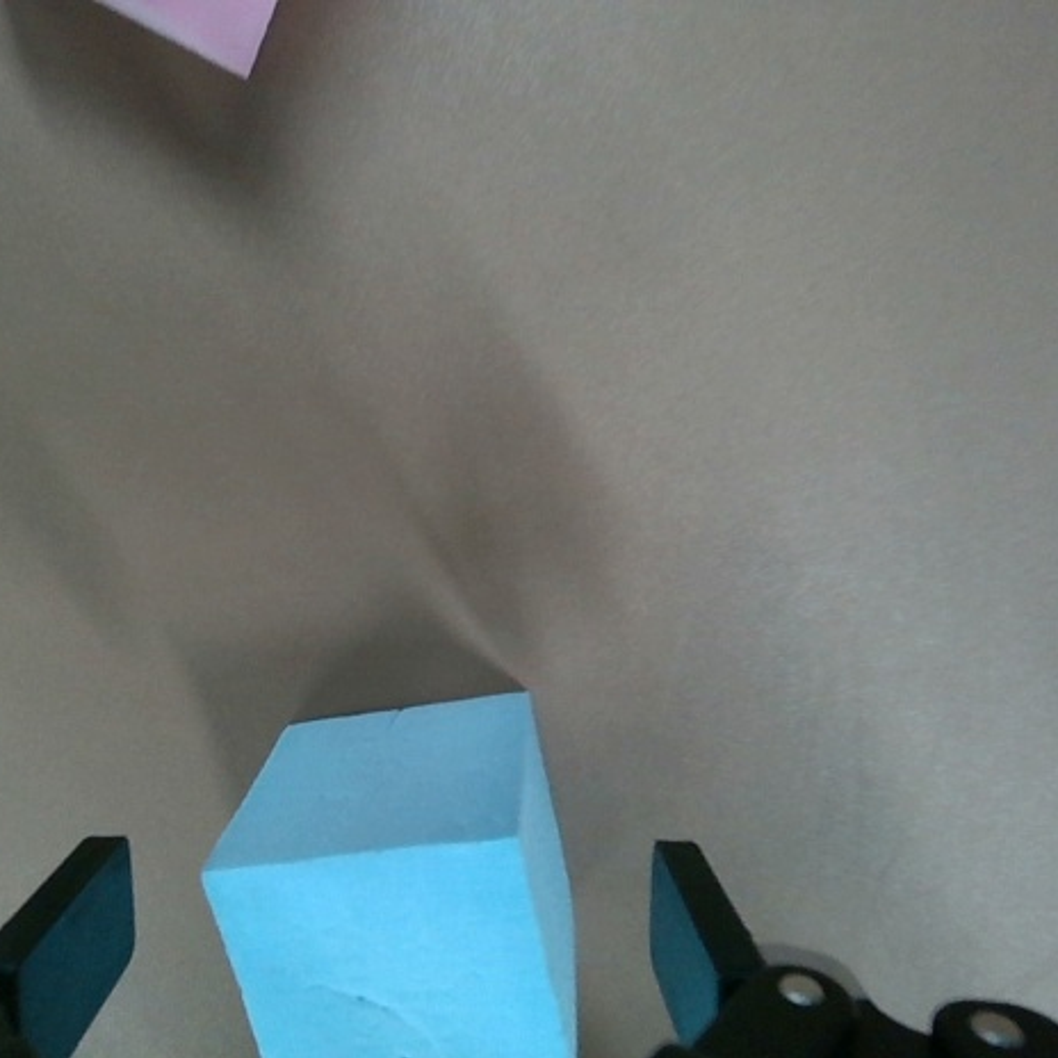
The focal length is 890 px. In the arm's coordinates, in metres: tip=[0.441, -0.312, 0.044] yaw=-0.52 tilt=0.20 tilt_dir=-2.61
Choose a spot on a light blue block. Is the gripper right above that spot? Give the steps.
Light blue block: at (386, 872)
Spot straight below the gripper: (391, 890)
Offset right in the image ≈ 0.000 m
Offset up in the image ≈ 0.007 m
Image right, in the arm's axes = (cos(yaw), sin(yaw)) = (cos(-0.52), sin(-0.52)) = (0.868, -0.497)
Image up, in the arm's axes = (-sin(yaw), cos(yaw)) = (0.497, 0.868)
Move = offset right × image right + offset up × image up = 0.000 × (0.868, -0.497) + 0.007 × (0.497, 0.868) = (0.003, 0.006) m
Goal = tip + move = (0.441, -0.312) + (0.003, 0.006) = (0.444, -0.306) m
Distance to move = √(0.003² + 0.006²) = 0.007 m
Lined up (within 0.02 m)? 0.007 < 0.02, so yes
